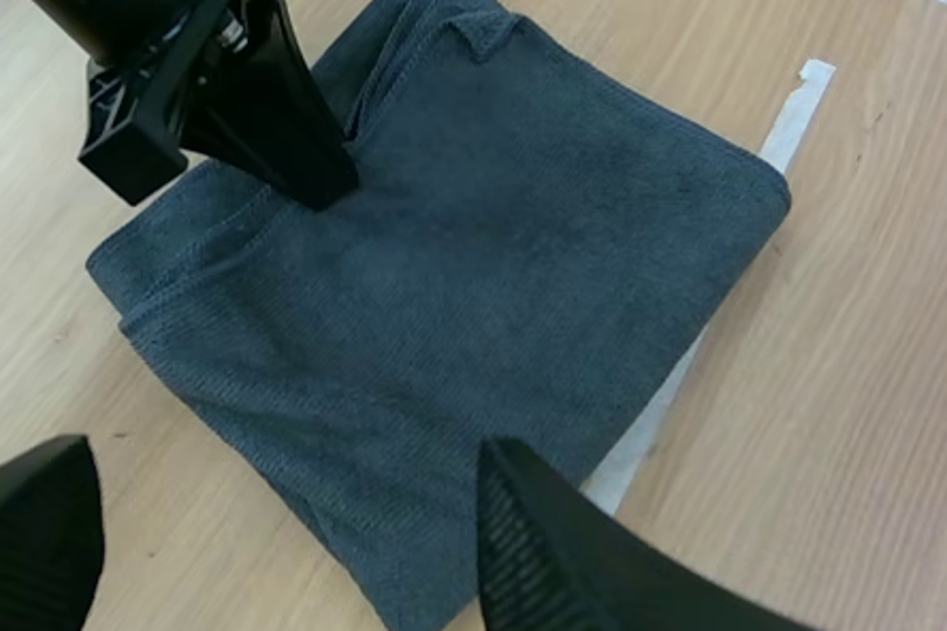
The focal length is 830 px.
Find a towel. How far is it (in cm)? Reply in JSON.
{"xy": [547, 244], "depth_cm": 30.8}
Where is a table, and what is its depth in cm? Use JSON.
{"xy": [888, 371], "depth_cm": 30.0}
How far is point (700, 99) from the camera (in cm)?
35.2
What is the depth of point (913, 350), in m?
0.30
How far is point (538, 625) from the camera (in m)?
0.09
